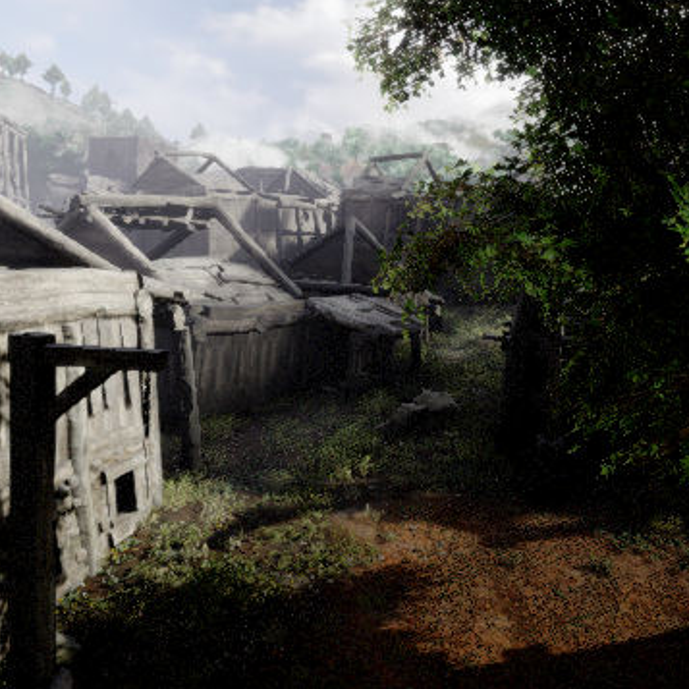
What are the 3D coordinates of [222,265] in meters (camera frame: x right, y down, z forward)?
(-4.00, -2.70, 21.39)

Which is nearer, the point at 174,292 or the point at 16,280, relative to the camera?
the point at 16,280

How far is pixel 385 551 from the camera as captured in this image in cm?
1187

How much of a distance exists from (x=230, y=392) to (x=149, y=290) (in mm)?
7164

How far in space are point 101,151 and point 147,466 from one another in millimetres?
59723

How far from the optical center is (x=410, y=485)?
14657 millimetres

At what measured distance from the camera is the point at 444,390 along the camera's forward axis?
2230 cm

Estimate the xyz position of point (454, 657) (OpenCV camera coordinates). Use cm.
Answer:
(159, 439, 900)

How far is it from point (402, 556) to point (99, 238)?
1390cm

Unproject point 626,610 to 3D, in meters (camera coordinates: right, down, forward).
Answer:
(4.54, 4.28, 9.80)

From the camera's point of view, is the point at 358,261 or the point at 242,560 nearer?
the point at 242,560

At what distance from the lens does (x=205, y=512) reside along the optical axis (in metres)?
13.5

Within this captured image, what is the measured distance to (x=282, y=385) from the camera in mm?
21733

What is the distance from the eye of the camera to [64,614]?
34.1ft

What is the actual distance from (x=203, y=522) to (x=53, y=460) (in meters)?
6.61

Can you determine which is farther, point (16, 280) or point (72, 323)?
point (72, 323)

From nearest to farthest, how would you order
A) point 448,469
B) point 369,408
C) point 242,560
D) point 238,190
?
point 242,560
point 448,469
point 369,408
point 238,190

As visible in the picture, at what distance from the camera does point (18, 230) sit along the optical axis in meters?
12.8

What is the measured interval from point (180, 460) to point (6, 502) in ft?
22.8

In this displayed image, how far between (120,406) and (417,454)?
7.58 m

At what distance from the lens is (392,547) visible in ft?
39.4

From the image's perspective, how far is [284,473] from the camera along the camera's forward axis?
15.2 m

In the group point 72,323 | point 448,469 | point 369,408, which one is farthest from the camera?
point 369,408
